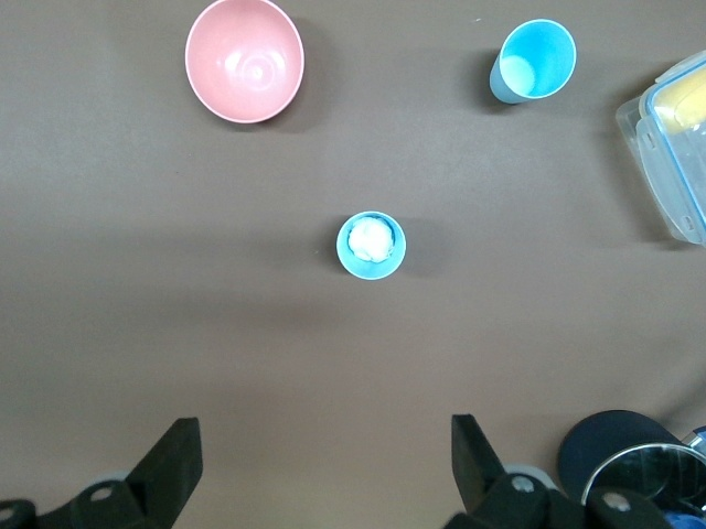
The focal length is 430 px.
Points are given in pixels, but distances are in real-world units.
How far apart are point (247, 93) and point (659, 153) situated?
479 millimetres

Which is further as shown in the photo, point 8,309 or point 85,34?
point 8,309

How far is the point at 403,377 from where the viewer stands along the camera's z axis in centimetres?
59.2

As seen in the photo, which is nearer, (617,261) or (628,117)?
(628,117)

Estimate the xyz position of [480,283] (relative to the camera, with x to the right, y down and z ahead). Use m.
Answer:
(0.165, 0.023, 0.564)

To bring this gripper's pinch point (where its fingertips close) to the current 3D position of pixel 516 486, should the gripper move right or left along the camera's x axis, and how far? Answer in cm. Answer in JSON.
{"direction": "right", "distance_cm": 5.0}

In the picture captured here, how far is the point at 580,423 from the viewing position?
0.590 metres

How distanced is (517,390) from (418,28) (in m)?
0.490

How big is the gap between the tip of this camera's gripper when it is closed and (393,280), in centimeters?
41.2

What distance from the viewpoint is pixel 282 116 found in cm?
53.7

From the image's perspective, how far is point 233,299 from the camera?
582mm

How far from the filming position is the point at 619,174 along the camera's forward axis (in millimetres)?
532

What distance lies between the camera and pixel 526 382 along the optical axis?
1.923 ft

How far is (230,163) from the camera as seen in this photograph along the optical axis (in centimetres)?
55.0

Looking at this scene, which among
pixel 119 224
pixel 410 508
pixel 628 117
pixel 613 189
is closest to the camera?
pixel 628 117

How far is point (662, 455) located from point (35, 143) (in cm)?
92.1

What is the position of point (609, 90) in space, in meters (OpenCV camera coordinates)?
(0.309, -0.214, 0.515)

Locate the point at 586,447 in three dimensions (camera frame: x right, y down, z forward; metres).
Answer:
(0.300, 0.237, 0.551)

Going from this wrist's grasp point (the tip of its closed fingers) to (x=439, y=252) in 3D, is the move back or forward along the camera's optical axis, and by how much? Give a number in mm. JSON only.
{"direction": "forward", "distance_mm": 396}

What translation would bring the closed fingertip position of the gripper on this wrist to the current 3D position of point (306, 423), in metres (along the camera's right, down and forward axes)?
(-0.061, 0.167, 0.447)

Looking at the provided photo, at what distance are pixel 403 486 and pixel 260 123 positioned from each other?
54.5 centimetres

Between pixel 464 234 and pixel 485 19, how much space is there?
0.260m

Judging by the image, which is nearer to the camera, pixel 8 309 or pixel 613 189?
pixel 613 189

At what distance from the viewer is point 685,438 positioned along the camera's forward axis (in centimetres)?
54.8

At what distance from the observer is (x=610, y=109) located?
519 mm

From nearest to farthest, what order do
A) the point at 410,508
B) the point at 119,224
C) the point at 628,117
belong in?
the point at 628,117 → the point at 119,224 → the point at 410,508

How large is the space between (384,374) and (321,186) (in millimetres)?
269
